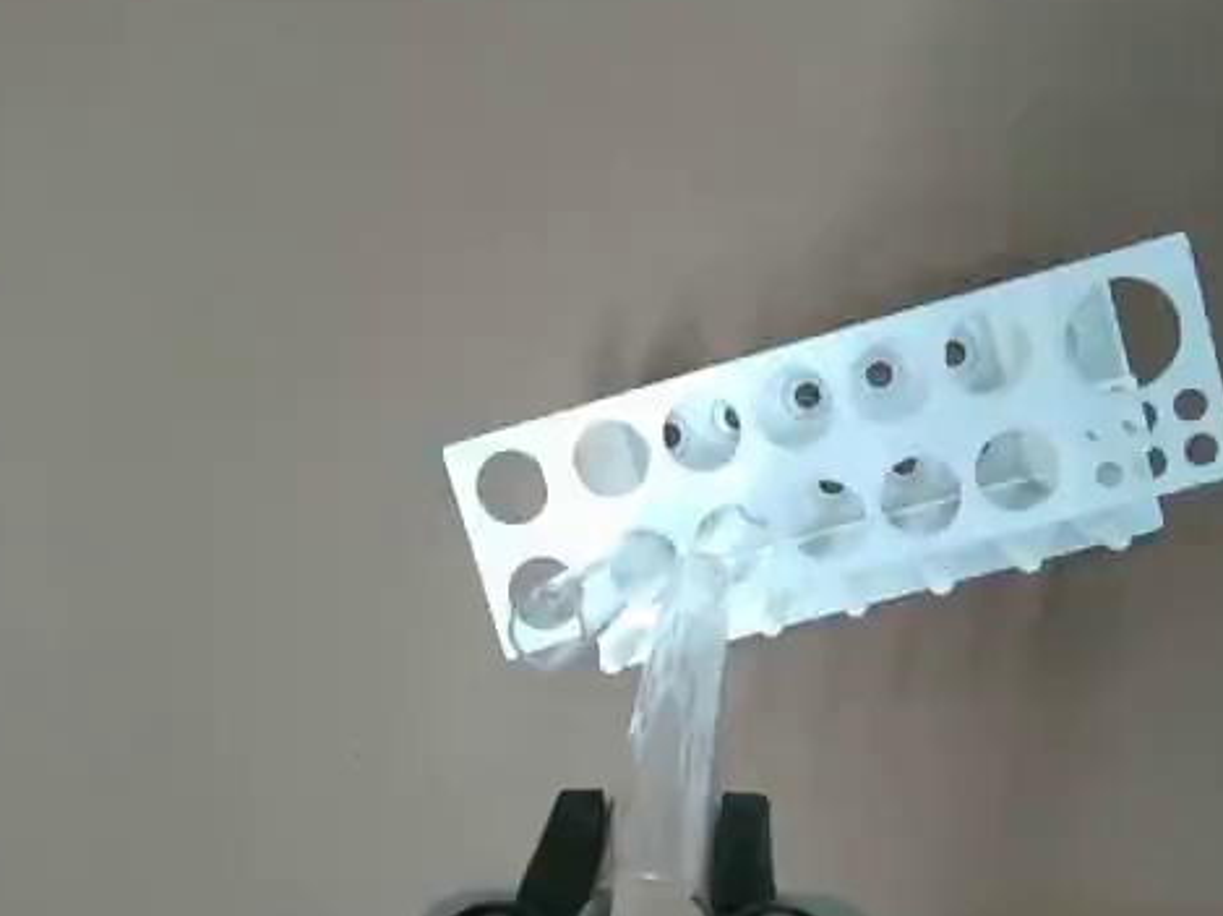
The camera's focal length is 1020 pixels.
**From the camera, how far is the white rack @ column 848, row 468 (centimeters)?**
29.1 cm

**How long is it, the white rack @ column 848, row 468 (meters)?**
0.221 m

